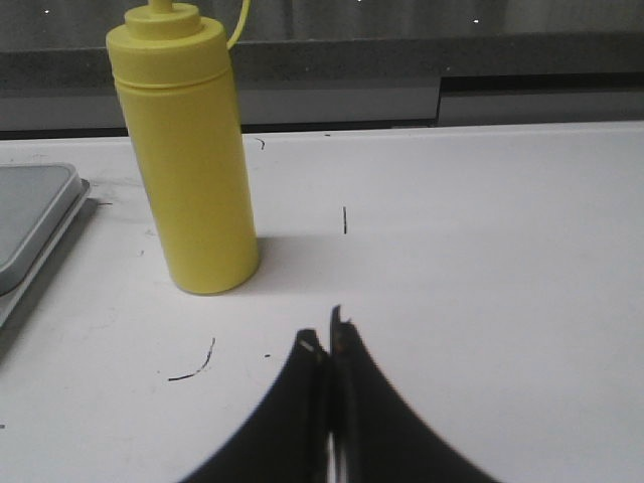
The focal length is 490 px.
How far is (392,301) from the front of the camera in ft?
1.069

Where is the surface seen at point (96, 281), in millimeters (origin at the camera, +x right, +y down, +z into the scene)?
(-157, 36, 350)

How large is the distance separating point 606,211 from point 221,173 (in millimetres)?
308

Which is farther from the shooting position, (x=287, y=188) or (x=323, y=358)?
(x=287, y=188)

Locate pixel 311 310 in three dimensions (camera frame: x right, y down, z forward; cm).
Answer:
(-0.5, 5.2, 32.1)

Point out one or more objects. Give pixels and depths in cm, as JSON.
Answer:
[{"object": "bottle", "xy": [191, 152], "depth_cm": 27.0}]

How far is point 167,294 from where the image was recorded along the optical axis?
0.338 metres

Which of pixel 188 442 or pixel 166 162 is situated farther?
pixel 166 162

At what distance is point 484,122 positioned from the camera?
53.9 centimetres

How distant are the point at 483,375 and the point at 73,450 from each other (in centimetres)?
21.7

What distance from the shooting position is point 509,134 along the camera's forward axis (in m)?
0.516

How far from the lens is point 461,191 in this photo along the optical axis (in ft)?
1.417

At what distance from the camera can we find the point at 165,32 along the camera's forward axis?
0.244 metres

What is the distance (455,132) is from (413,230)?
183 millimetres

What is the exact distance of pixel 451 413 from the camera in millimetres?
259

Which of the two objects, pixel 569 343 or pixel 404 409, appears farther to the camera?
pixel 569 343

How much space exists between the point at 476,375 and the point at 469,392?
12mm

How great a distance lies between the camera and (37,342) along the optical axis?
1.004 feet
